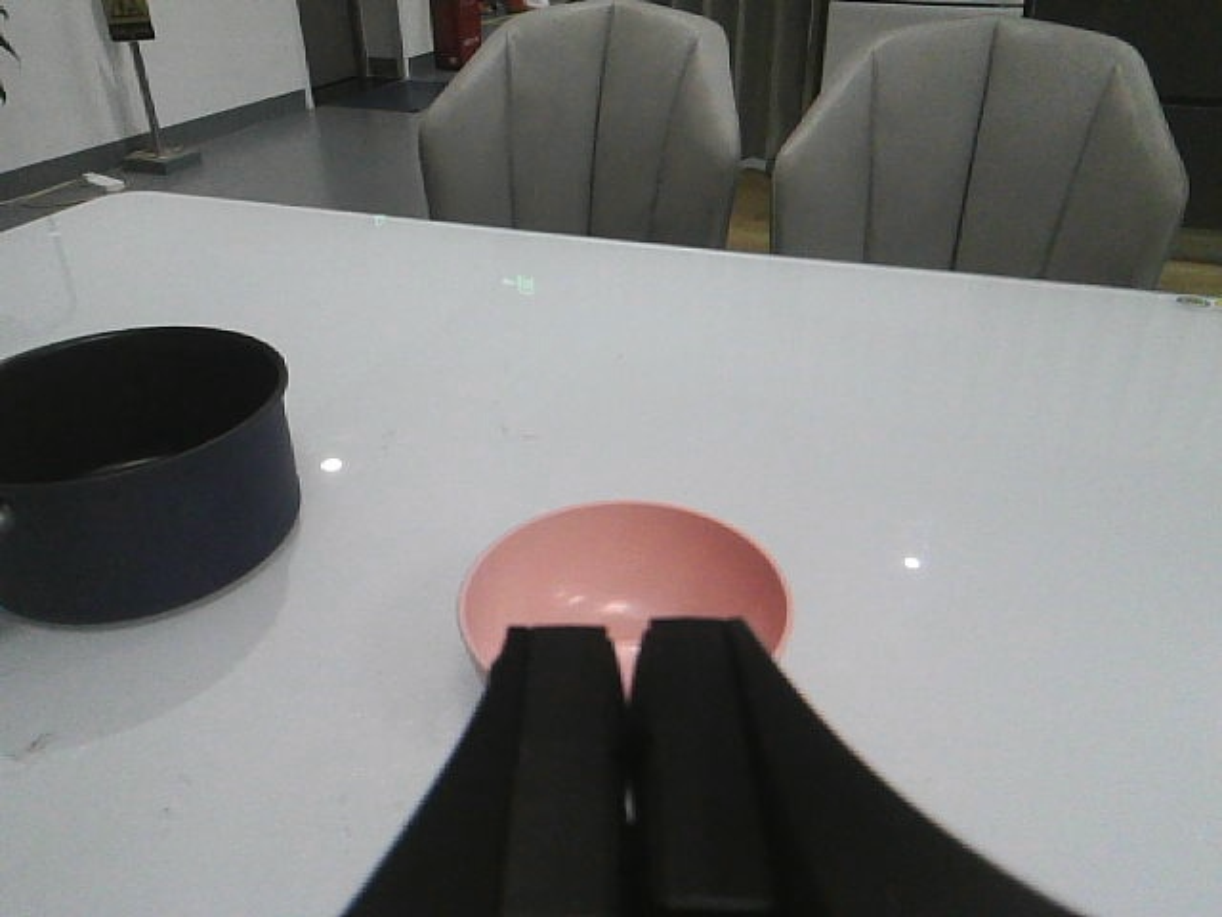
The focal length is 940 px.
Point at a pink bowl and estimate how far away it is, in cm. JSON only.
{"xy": [600, 564], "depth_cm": 43.3}
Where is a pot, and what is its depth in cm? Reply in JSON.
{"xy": [149, 488], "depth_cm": 41.6}
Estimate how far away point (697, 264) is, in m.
0.88
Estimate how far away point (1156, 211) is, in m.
1.06
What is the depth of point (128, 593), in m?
0.44
